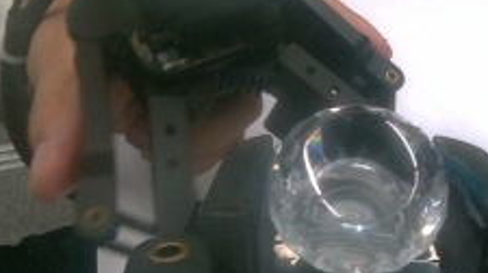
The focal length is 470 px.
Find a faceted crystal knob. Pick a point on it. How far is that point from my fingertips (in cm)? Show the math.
Where the fingertips would meet: at (350, 198), depth ≈ 11.2 cm
Faceted crystal knob: at (356, 176), depth ≈ 9.2 cm
Ahead = object depth - fingertip depth = 9.2 - 11.2 = -2.0 cm
Right of the fingertips ≈ 0.0 cm
Down from the fingertips ≈ -0.6 cm
Straight-line distance = sqrt(ahead^2 + right^2 + down^2) = sqrt((-2.0)^2 + 0.0^2 + (-0.6)^2) = 2.1 cm
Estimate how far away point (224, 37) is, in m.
0.15
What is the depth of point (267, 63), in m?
0.16
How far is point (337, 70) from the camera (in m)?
0.17
